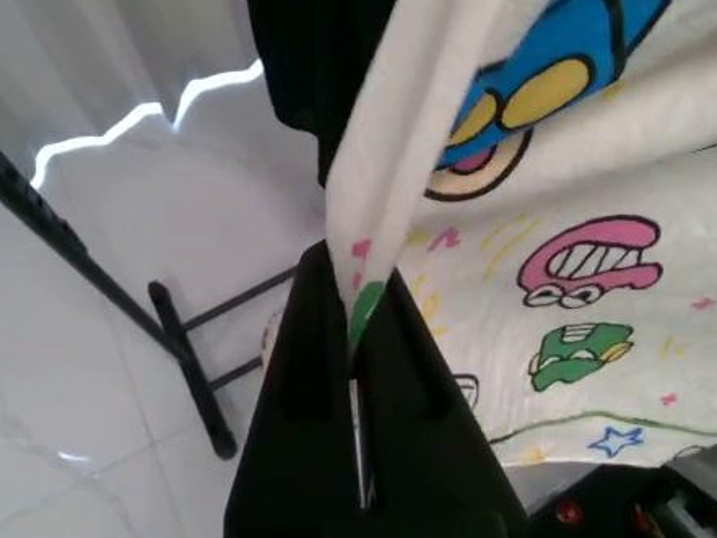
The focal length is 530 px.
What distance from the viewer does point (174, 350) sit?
951 millimetres

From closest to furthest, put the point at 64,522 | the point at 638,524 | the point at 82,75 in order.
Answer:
the point at 638,524 < the point at 64,522 < the point at 82,75

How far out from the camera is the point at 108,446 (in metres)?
0.953

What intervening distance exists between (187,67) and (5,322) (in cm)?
74.2

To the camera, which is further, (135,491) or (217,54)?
(217,54)

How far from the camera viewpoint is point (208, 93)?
1.336 m

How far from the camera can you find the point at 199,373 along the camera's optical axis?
3.285ft

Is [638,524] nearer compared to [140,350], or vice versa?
[638,524]

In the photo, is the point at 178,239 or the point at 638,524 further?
the point at 178,239

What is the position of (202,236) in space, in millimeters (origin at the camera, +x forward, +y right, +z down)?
(1164, -356, -73)

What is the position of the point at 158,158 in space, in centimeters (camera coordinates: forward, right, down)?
(125.6, -49.7, -27.4)

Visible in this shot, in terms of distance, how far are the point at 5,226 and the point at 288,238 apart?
0.673m

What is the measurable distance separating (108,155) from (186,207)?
10.78 inches

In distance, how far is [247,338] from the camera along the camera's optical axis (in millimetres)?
1068

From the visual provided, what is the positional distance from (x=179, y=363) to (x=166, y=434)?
0.449ft

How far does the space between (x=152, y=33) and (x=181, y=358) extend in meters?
0.728

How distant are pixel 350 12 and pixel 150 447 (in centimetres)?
82.4

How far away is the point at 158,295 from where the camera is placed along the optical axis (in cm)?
107.4

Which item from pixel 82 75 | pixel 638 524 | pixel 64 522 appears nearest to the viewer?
pixel 638 524

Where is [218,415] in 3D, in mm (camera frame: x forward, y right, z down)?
(974, -267, 278)

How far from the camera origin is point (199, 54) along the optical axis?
1.277m

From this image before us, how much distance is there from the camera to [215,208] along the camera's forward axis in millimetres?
1196

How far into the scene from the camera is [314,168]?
4.077ft
